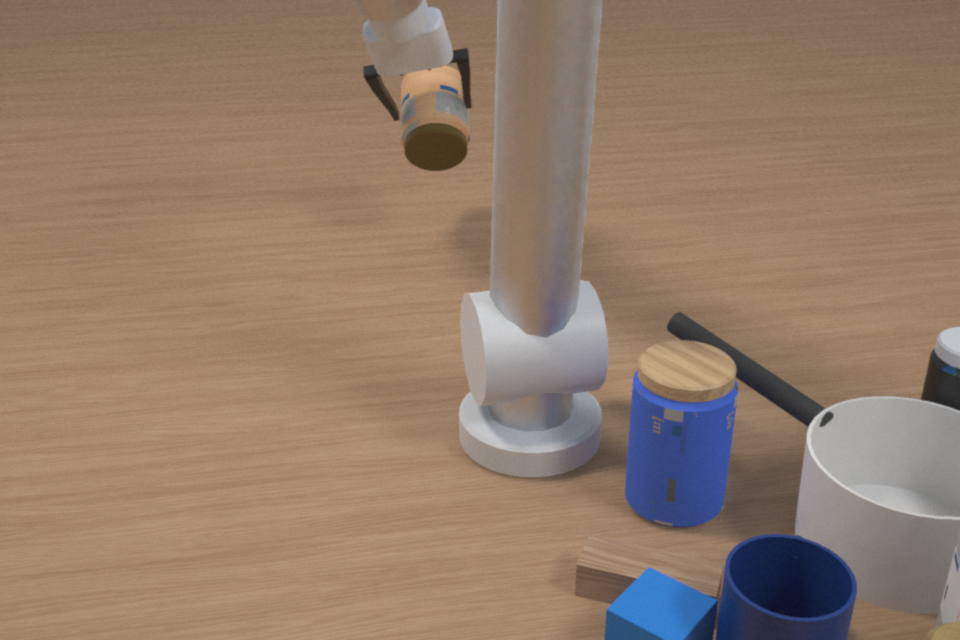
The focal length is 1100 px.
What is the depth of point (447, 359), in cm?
120.9
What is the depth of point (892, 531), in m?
0.83
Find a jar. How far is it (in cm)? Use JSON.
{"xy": [680, 433], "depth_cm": 90.1}
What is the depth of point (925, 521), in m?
0.82
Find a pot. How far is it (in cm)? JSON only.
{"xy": [877, 466], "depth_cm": 99.1}
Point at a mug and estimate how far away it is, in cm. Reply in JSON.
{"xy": [785, 590], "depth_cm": 80.4}
